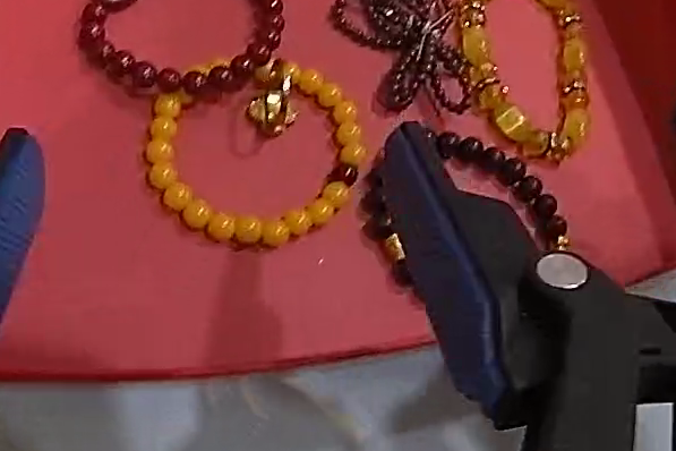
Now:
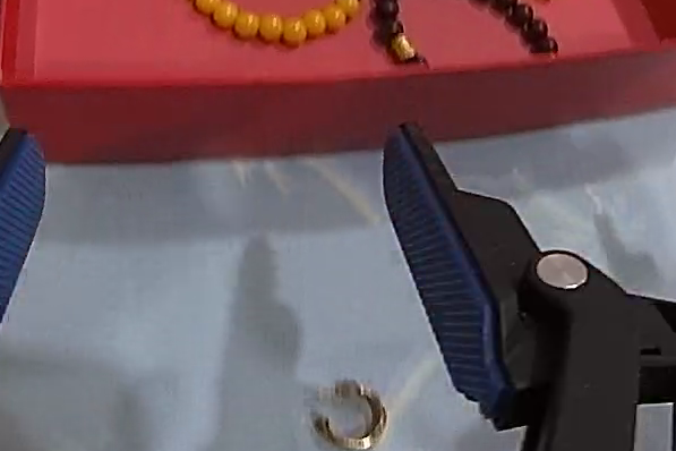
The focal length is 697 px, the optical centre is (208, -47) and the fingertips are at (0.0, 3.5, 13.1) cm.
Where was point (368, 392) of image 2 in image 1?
out of view
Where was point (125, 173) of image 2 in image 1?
[84, 397]
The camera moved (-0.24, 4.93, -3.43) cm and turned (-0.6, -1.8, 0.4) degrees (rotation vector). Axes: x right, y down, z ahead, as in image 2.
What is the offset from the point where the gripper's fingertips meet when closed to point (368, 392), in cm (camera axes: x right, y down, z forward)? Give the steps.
In image 1: out of view, so can't triangulate
Depth ≈ 14.8 cm
Right of the camera ≈ 4.0 cm
Down from the camera ≈ 11.1 cm
From the fingertips = (right, down, depth) - fingertips = (4.0, 11.1, 14.8) - (0.0, 3.5, 13.1) = (4.0, 7.6, 1.7) cm
Would closing now pinch that exact spot? no
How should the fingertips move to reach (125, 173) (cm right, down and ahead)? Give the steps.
In image 1: (84, 397)
Lens distortion: too large to triangulate
Depth ≈ 18.2 cm
Right of the camera ≈ -2.3 cm
Down from the camera ≈ 6.0 cm
From the fingertips = (right, down, depth) - fingertips = (-2.3, 6.0, 18.2) - (0.0, 3.5, 13.1) = (-2.3, 2.5, 5.1) cm
Would closing now pinch that exact spot? no
